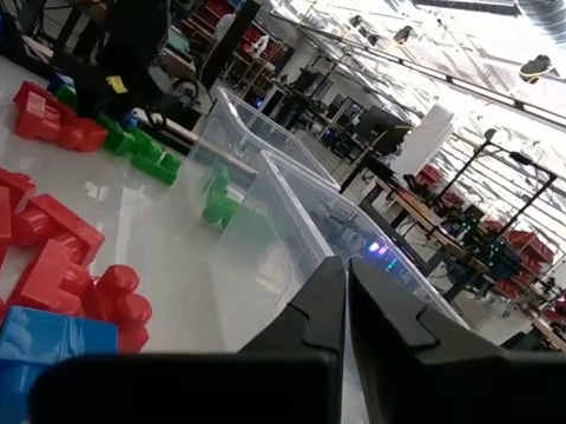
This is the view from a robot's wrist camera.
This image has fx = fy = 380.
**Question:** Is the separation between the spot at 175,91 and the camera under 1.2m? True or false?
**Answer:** true

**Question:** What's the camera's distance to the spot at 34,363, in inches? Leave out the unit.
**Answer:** 8.2

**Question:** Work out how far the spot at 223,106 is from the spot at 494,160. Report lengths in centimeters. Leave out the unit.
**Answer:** 469.8

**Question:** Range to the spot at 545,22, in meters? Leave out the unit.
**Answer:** 3.144

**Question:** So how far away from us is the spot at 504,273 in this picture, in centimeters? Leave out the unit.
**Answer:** 363.4

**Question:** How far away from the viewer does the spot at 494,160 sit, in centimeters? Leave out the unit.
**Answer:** 445.6

